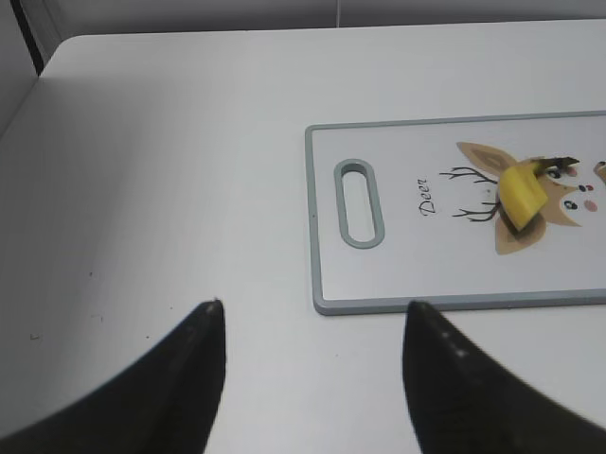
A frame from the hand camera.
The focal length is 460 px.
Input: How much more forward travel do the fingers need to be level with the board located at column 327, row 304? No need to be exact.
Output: About 9 inches along the axis.
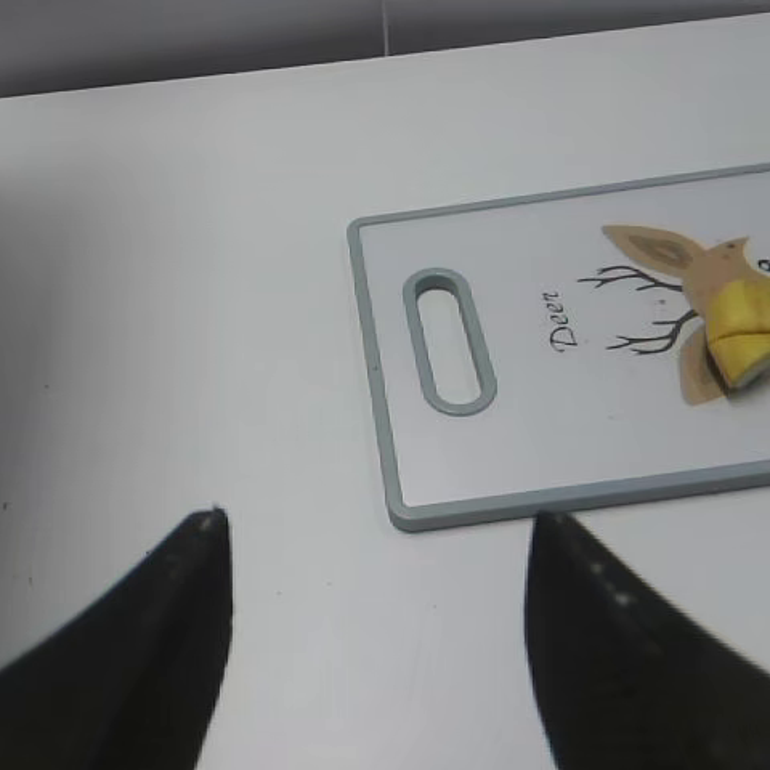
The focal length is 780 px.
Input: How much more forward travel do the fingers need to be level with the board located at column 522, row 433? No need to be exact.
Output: About 10 inches along the axis.
